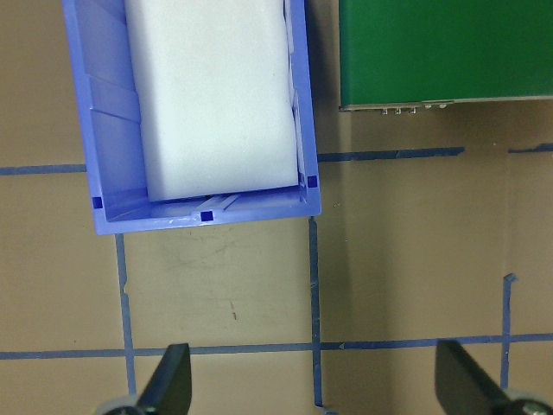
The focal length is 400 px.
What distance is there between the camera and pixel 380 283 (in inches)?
19.51

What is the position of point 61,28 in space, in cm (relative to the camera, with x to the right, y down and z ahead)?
(-25.6, -21.1, 46.7)

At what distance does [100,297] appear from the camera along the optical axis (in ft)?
1.669

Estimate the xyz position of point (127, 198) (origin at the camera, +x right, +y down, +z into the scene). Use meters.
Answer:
(-0.152, -0.010, 0.399)

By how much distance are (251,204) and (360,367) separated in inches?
10.91

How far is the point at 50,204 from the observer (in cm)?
49.5

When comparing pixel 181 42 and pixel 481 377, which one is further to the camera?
pixel 181 42

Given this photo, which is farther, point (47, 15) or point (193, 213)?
point (47, 15)

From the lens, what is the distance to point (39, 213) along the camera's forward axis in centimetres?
49.7

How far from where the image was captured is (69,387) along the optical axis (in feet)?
1.727

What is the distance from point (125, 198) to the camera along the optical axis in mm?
395

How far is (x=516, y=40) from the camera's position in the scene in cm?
39.0

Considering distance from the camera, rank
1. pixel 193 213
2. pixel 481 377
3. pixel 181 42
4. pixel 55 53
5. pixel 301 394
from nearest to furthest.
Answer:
pixel 481 377 → pixel 193 213 → pixel 181 42 → pixel 55 53 → pixel 301 394

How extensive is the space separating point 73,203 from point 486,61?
0.490 metres

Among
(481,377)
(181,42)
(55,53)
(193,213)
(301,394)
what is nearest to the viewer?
(481,377)

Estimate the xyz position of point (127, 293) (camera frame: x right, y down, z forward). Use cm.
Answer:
(-19.4, 10.9, 50.7)

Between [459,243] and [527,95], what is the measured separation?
0.181 m

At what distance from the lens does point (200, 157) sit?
1.461 ft

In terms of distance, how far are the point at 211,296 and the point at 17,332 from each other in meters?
0.260

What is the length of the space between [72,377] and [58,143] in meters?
0.304

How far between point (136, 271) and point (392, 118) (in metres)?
0.365

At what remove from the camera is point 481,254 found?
48.7 centimetres
